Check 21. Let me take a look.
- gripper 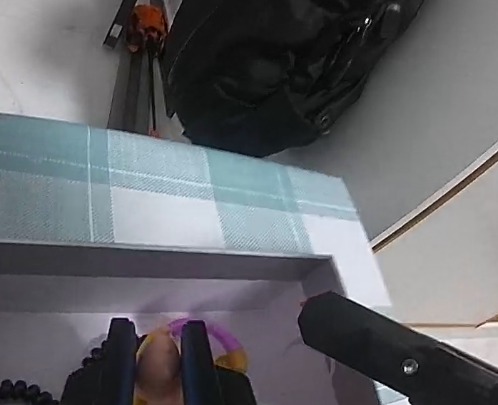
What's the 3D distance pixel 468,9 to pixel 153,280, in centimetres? Around 40.8 centimetres, point to point.
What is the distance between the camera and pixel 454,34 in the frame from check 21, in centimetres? Its depth is about 39.5 centimetres.
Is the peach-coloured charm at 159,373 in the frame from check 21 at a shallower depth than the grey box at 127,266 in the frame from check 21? yes
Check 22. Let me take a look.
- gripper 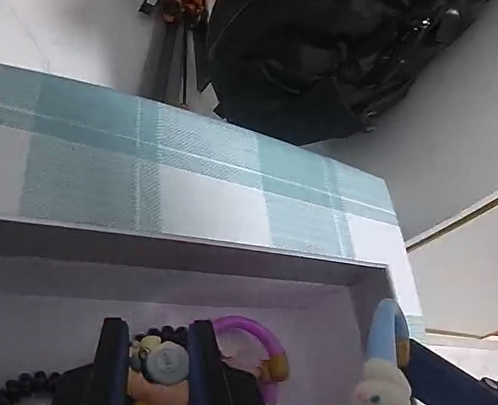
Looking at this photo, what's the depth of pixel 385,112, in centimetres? Looks like 45.5 centimetres.
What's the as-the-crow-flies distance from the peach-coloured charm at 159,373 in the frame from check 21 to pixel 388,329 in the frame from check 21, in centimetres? Somewhere around 6.8 centimetres.
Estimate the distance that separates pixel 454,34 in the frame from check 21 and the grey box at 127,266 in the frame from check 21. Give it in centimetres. Around 40.4 centimetres, point to point.
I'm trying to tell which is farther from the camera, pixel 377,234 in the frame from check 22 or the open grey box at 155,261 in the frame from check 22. Pixel 377,234 in the frame from check 22.
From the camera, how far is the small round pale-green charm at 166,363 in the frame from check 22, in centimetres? Depth: 11.5 centimetres.
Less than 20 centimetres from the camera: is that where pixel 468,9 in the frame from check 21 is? no
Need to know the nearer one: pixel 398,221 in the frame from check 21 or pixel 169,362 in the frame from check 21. Going with pixel 169,362 in the frame from check 21.
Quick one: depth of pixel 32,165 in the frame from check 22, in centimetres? Roughly 18.5 centimetres.
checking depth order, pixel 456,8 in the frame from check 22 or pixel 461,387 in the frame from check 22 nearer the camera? Closer: pixel 461,387 in the frame from check 22
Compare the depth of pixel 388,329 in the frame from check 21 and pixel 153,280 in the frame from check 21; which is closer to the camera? Pixel 388,329 in the frame from check 21.
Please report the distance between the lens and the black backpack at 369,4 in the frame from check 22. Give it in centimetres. 36.2 centimetres from the camera.
